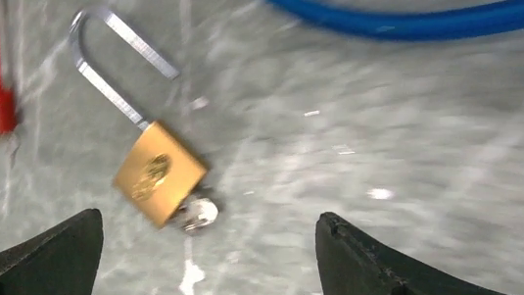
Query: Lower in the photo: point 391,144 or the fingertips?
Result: the fingertips
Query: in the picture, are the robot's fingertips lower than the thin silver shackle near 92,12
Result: yes
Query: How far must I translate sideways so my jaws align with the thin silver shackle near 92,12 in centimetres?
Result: left by 7.7 centimetres
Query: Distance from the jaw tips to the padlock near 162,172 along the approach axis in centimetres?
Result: 8.3 centimetres
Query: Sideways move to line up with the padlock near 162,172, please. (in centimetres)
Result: left by 3.4 centimetres
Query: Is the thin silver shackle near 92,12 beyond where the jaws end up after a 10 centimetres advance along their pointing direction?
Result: yes
